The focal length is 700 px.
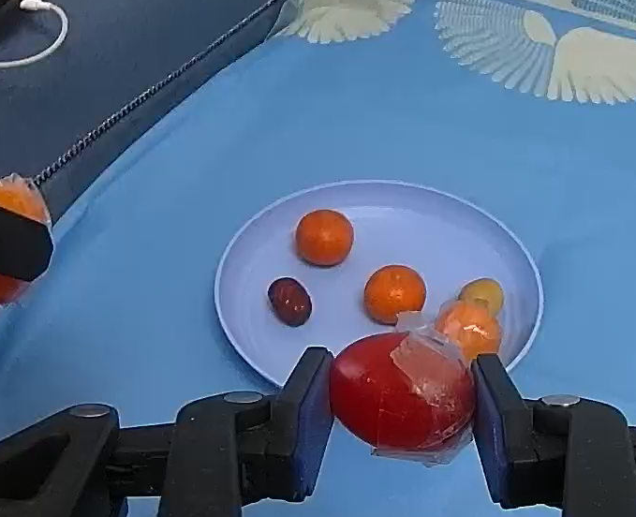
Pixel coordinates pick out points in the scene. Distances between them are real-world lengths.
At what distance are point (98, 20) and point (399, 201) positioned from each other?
0.272 metres

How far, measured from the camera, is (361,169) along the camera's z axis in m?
0.560

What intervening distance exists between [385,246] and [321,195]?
0.196ft

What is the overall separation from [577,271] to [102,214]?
34.3 centimetres

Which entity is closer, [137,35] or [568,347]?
[568,347]

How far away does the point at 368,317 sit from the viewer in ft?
1.423

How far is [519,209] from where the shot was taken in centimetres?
52.0

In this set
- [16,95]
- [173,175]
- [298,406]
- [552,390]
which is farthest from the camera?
[173,175]

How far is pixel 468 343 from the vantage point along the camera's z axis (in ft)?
1.255

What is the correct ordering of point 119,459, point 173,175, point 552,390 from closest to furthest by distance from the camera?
point 119,459 < point 552,390 < point 173,175

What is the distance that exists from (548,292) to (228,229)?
0.751 feet

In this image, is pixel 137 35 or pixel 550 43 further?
pixel 550 43

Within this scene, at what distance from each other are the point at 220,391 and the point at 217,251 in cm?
12.0

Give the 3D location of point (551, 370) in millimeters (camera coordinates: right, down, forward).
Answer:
(139, 69, 402)

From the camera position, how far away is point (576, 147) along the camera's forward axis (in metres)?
0.575

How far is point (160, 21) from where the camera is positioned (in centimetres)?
56.9

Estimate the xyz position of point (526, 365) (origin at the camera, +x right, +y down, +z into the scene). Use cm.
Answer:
(12.4, 6.6, 40.6)

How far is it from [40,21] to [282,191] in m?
0.224

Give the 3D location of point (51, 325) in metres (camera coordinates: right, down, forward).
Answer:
(-0.174, 0.045, 0.432)

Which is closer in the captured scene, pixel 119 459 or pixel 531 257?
pixel 119 459

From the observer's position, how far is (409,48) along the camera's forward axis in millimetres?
710

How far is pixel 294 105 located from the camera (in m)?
0.633

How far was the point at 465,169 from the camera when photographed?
55.8 cm
